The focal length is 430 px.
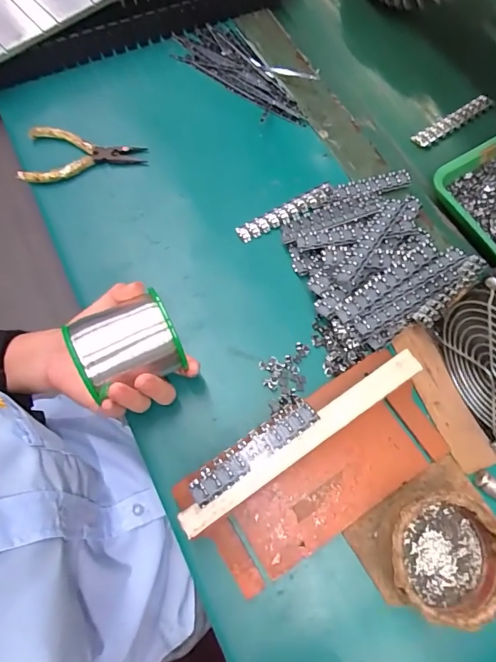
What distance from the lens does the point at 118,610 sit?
37.5 cm

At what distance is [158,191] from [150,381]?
0.775ft

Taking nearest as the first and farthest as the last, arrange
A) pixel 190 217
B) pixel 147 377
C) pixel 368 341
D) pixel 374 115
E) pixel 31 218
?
pixel 147 377, pixel 368 341, pixel 190 217, pixel 374 115, pixel 31 218

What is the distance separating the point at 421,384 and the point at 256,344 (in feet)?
0.49

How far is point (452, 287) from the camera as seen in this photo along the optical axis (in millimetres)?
386

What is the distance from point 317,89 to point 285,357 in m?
0.32

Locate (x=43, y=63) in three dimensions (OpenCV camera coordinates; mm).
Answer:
(-237, -309, 493)

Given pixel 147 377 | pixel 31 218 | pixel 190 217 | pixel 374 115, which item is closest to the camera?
pixel 147 377

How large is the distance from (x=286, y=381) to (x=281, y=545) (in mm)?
129

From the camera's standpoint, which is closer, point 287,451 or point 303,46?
point 287,451

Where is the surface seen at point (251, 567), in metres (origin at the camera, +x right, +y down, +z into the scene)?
(0.002, 0.179, 0.322)

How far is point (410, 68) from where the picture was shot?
680 mm

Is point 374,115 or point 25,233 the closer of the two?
point 374,115

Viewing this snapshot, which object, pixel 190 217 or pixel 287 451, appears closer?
pixel 287 451

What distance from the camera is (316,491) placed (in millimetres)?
339

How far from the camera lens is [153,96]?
519 mm

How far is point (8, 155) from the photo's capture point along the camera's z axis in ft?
4.13

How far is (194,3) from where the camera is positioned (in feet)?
1.65

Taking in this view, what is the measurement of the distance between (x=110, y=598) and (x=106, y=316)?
0.821 feet

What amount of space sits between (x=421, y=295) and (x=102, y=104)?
0.44m

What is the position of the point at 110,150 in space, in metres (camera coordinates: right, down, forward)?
(-0.145, -0.190, 0.450)

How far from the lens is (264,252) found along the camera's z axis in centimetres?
42.2

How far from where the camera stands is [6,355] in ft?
1.22
